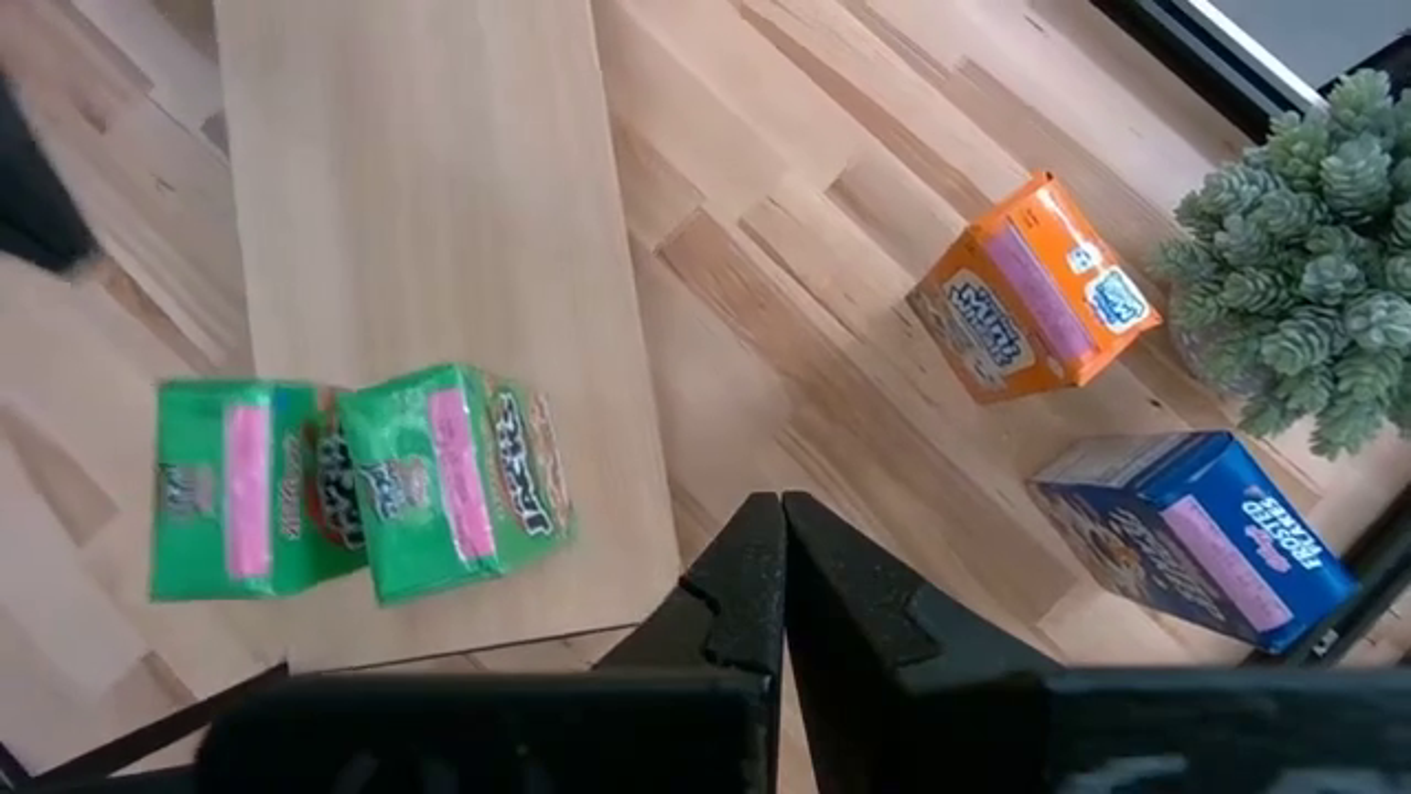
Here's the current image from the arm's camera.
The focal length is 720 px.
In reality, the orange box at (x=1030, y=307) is seven centimetres wide.
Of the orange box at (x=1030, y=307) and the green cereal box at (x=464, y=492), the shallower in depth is the green cereal box.
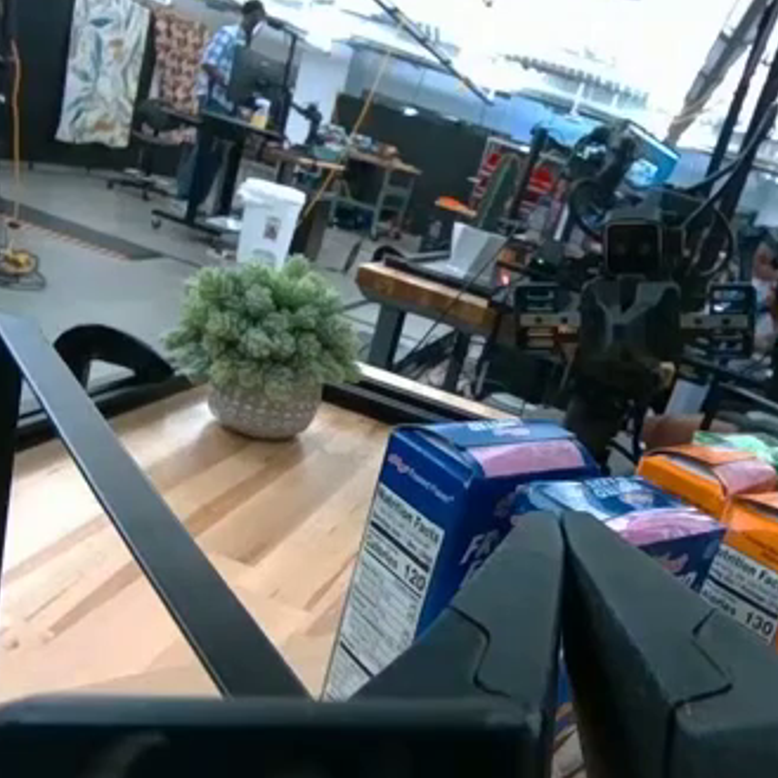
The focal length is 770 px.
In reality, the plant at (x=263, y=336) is fourteen centimetres wide.
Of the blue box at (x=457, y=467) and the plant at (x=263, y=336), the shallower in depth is the blue box.
